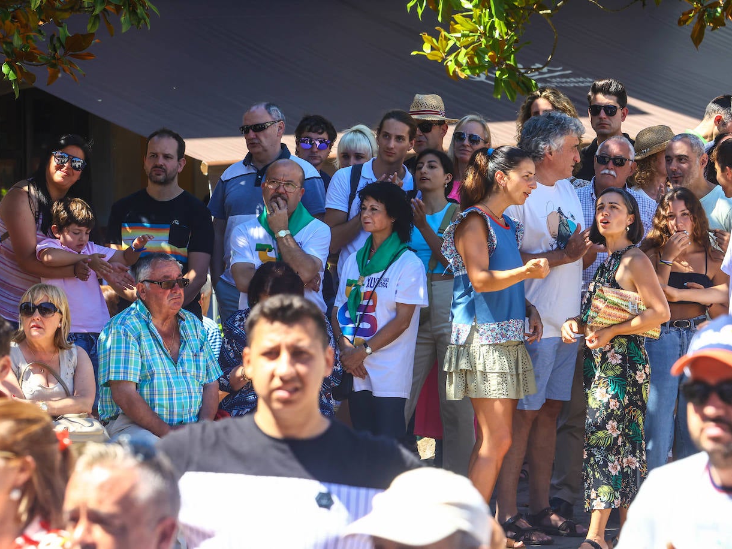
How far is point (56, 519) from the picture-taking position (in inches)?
208

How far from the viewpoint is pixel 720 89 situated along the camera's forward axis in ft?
49.2

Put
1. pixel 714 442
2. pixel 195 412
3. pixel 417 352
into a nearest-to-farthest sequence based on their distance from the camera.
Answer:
pixel 714 442
pixel 195 412
pixel 417 352

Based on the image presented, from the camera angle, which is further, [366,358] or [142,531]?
[366,358]

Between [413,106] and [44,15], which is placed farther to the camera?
[413,106]

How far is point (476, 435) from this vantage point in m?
10.4

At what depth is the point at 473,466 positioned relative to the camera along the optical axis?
29.7 ft

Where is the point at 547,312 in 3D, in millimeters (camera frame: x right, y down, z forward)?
(900, 189, 9853)

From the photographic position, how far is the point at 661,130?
1166 centimetres

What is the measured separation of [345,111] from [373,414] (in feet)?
15.8

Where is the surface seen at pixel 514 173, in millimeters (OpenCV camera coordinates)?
(685, -467, 9175)

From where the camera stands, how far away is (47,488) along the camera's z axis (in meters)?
5.32

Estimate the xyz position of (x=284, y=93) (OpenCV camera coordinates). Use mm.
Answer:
(-606, -1344, 14755)

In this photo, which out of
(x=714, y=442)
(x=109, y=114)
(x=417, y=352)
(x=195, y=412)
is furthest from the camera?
(x=109, y=114)

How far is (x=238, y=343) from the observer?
9700 millimetres

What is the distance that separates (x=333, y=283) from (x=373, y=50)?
4742 mm

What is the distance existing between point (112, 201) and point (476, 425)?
36.0 feet

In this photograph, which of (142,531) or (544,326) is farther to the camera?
(544,326)

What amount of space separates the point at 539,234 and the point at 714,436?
226 inches

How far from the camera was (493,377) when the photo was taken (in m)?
9.00

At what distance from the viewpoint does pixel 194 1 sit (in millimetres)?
17167

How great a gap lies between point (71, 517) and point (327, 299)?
6896 mm

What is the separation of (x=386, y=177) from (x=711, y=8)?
2.30 m
